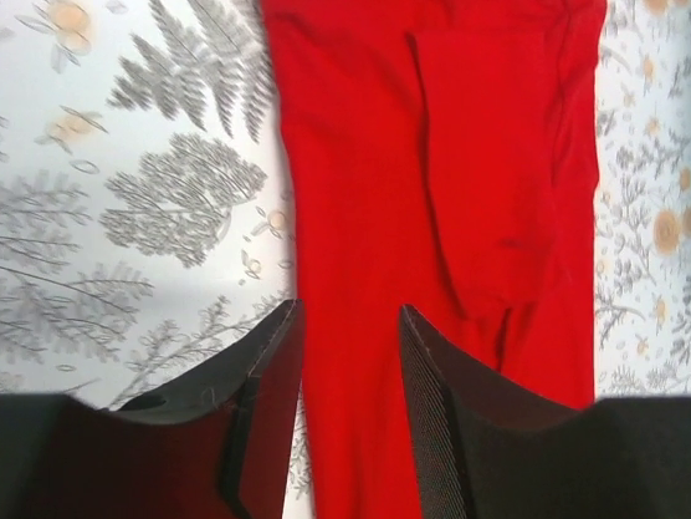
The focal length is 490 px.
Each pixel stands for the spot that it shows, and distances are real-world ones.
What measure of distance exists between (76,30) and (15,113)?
0.139 ft

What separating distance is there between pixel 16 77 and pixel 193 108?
0.068 metres

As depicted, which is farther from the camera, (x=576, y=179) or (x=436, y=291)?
(x=576, y=179)

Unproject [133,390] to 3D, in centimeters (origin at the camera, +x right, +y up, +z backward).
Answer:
(-9.3, -5.7, -21.5)

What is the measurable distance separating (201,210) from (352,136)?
8.6 cm

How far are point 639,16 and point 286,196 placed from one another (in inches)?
13.55

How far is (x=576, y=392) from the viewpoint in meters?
0.357

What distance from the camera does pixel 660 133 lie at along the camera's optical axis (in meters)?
0.406

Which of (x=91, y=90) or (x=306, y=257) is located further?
(x=306, y=257)

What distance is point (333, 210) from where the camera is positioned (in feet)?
0.823

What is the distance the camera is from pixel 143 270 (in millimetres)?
215

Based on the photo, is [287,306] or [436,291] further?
[436,291]

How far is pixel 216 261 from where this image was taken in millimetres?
231

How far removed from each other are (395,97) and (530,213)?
0.111 metres

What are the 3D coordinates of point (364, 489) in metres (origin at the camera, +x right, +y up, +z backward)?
(0.011, -0.124, -0.264)

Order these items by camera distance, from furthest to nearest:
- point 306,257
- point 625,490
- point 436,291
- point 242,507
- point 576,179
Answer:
point 576,179 → point 436,291 → point 306,257 → point 242,507 → point 625,490

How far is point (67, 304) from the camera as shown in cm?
20.2

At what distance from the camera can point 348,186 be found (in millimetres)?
254

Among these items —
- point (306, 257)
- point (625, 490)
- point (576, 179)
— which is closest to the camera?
point (625, 490)

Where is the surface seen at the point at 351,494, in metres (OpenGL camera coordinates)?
(0.003, -0.126, -0.262)

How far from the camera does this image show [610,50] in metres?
0.369

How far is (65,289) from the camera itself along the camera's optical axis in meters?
0.201

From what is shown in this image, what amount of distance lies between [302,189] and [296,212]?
12mm
